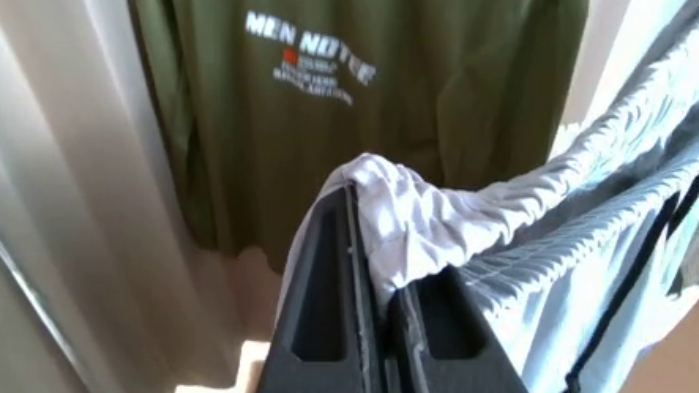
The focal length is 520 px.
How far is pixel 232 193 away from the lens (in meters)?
0.73

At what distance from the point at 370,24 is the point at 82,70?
0.32 meters

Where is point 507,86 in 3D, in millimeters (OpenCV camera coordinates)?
(144, -101, 491)

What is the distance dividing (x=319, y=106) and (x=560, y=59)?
24.4cm

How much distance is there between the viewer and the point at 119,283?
0.78m

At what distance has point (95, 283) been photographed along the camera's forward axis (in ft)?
2.37

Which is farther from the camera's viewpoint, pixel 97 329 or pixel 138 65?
pixel 97 329

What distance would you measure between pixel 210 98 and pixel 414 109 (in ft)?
0.79

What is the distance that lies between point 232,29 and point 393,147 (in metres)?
0.21

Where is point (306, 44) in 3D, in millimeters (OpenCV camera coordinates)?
(-44, -153, 534)

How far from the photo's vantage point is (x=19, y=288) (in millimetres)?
649

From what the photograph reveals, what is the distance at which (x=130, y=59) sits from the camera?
592 mm

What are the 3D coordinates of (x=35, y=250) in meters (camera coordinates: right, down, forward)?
(-0.385, 0.065, 0.615)

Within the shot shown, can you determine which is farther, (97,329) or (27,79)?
(97,329)

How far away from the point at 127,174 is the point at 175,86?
0.14m

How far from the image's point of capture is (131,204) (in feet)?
2.30

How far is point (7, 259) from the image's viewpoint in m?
0.62

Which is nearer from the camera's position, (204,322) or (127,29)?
(127,29)

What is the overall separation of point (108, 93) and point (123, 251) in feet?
0.87

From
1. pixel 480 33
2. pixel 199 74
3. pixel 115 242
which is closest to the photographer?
pixel 480 33

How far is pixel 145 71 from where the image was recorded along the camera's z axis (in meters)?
0.61

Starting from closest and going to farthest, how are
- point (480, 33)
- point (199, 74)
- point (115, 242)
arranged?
point (480, 33) → point (199, 74) → point (115, 242)

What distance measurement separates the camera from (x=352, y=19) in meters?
0.51
